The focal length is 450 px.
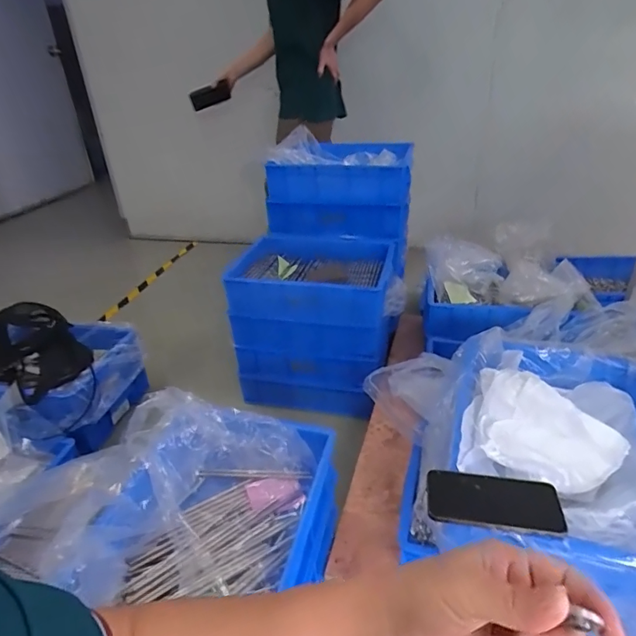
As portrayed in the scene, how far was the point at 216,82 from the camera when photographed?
152.4 cm

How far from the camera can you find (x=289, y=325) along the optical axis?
1.157 metres

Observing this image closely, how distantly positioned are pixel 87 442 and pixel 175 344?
343 mm

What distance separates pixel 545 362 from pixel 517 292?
0.322m

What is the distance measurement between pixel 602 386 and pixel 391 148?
0.848m

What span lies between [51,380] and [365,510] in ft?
2.817

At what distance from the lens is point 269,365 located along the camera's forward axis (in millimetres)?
1240

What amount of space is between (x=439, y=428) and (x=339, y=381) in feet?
1.462

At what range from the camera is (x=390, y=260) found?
1185 millimetres

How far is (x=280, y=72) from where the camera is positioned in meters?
1.445

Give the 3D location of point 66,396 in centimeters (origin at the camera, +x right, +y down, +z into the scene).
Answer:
(-62.6, 19.4, 111.3)

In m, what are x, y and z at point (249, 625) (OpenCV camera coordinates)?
(-0.047, 0.212, 0.308)

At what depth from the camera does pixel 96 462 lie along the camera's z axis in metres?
0.944

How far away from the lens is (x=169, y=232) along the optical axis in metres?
2.747

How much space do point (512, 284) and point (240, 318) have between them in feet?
2.317

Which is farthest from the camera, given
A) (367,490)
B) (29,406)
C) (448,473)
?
(29,406)

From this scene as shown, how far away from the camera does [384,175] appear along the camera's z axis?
116.2 cm

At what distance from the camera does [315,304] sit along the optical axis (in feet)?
3.604

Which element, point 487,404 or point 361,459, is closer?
point 487,404

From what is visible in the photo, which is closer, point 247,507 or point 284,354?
point 247,507

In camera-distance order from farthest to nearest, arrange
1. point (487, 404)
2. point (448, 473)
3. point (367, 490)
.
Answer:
point (367, 490), point (487, 404), point (448, 473)

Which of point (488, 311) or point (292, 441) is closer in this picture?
point (292, 441)

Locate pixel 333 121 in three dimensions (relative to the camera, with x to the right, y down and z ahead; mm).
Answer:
(57, -720, 1634)
